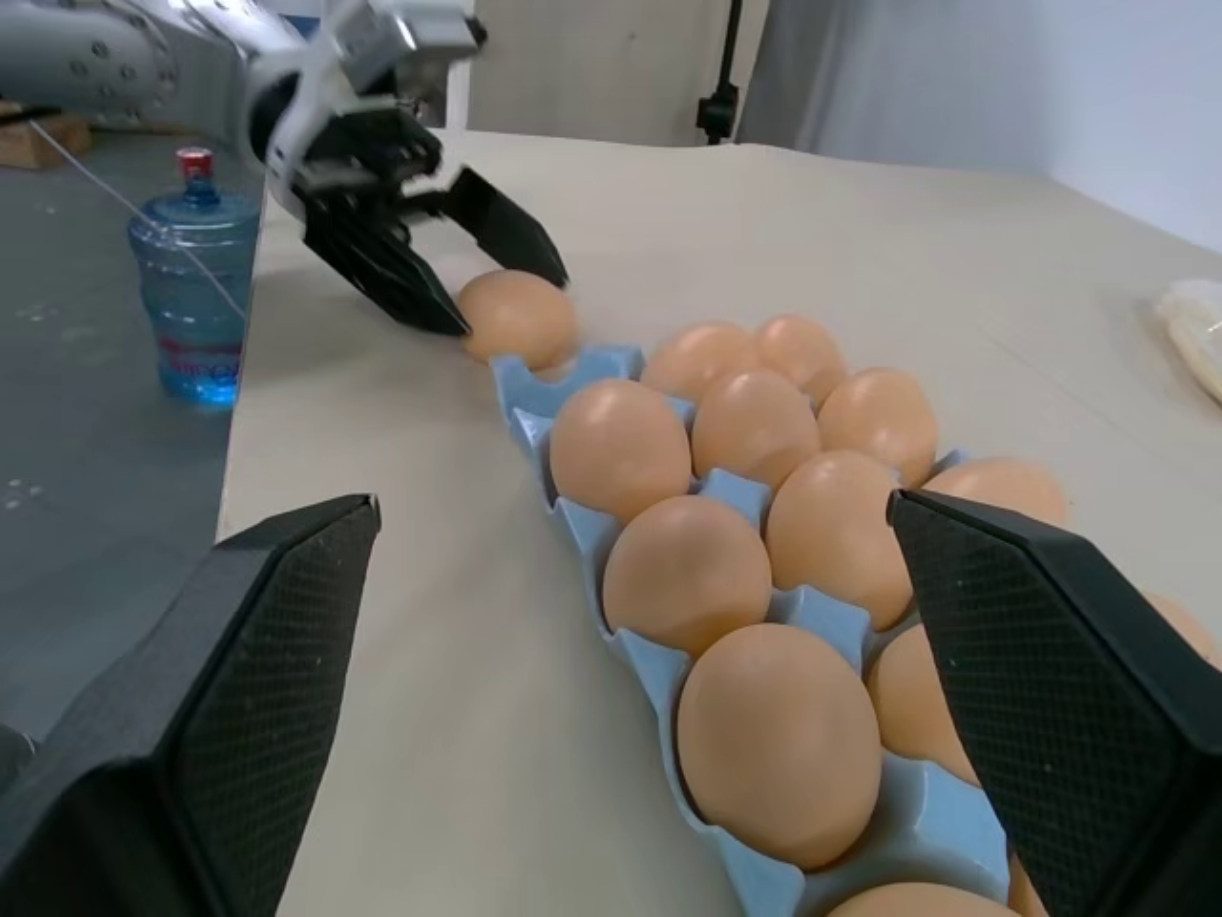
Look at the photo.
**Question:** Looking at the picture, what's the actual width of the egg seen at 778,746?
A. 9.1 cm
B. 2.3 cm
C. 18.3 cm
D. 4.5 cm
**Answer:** D.

